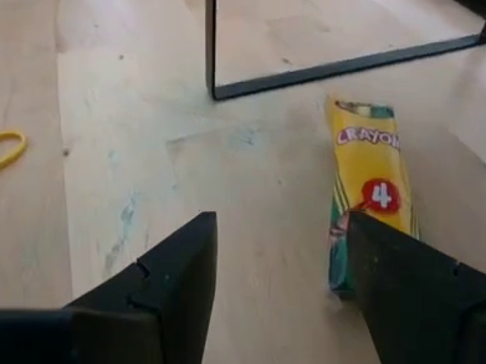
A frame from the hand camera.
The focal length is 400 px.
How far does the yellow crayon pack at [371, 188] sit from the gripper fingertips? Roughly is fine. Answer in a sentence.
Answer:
The distance from the fingertips to the yellow crayon pack at [371, 188] is 5cm.
